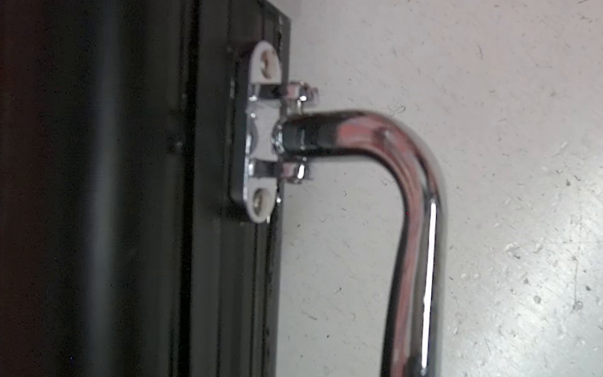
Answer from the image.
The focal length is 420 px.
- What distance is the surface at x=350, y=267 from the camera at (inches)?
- 7.0 in
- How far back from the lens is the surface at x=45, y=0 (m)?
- 0.072 m
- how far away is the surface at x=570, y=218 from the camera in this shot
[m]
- 0.167 m
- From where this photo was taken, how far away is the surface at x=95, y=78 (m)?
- 0.073 m
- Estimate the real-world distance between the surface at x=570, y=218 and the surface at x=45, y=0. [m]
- 0.186 m
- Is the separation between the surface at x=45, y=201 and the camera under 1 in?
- no
